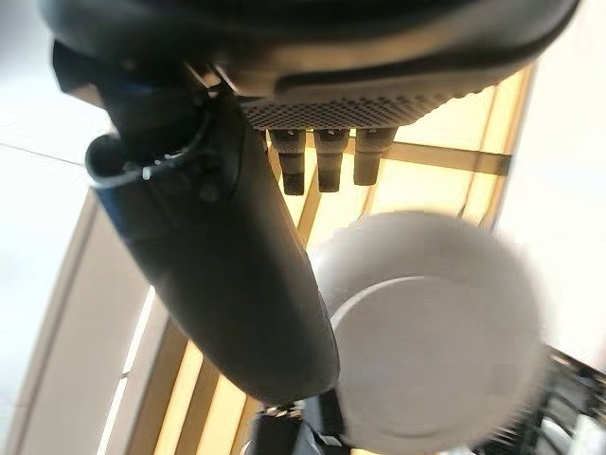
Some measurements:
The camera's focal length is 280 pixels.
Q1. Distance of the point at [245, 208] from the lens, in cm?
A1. 6.0 cm.

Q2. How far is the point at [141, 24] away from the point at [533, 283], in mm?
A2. 247 mm.

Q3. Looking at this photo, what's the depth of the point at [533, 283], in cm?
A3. 19.7 cm.

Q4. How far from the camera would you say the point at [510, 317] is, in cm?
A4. 19.7 cm.

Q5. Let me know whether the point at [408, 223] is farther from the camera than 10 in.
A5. Nope.

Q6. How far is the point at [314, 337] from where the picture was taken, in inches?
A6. 3.3 in.

